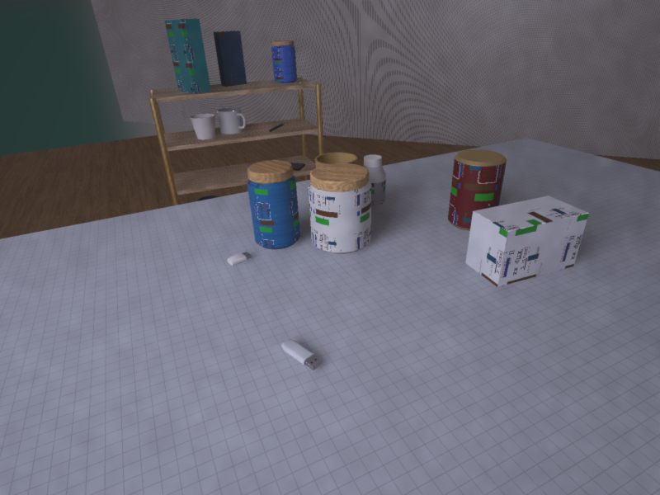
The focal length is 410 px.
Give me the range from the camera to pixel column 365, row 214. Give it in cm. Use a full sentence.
The depth of pixel column 365, row 214 is 57.4 centimeters.
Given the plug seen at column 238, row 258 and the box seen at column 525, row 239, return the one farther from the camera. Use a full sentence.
Between the plug seen at column 238, row 258 and the box seen at column 525, row 239, the object deeper in the scene is the plug.
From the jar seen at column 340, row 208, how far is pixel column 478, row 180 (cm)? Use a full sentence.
The 3D distance between the jar seen at column 340, row 208 and pixel column 478, row 180 comes to 21.1 centimeters.
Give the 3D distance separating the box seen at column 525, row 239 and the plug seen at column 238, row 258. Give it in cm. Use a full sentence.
The Euclidean distance from the box seen at column 525, row 239 to the plug seen at column 238, row 258 measures 36.9 centimeters.
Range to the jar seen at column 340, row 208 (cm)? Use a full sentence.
The z-distance from the camera to the jar seen at column 340, row 208 is 55.1 centimeters.
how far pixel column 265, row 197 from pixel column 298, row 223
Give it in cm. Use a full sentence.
The Euclidean distance from pixel column 265, row 197 to pixel column 298, row 223 measures 7.2 centimeters.
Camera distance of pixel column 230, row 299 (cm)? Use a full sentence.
Pixel column 230, row 299 sits 50.3 centimeters from the camera.
